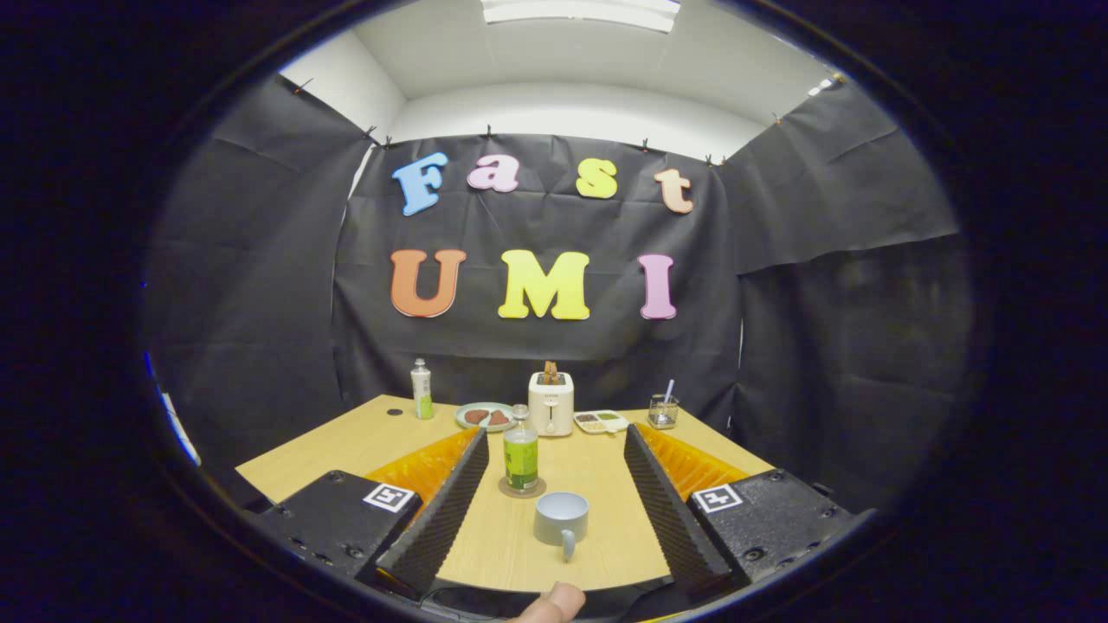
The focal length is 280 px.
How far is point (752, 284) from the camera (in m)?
1.003
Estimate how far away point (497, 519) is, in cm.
29.4
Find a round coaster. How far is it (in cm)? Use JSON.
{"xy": [537, 490], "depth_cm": 40.6}
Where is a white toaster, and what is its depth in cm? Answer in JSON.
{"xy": [548, 396], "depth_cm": 68.3}
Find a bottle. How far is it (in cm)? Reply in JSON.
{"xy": [421, 375], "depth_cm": 73.4}
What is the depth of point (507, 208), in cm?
105.1
